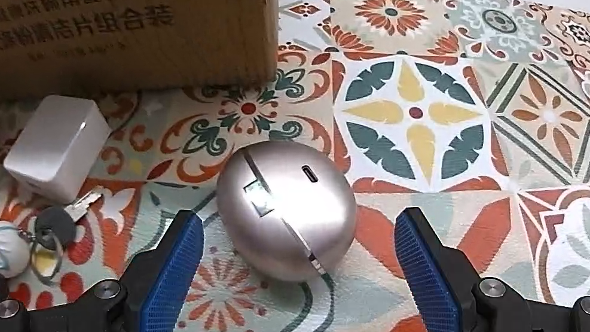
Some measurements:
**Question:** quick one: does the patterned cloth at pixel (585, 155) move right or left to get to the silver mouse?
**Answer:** left

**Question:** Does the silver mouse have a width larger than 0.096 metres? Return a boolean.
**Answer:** false

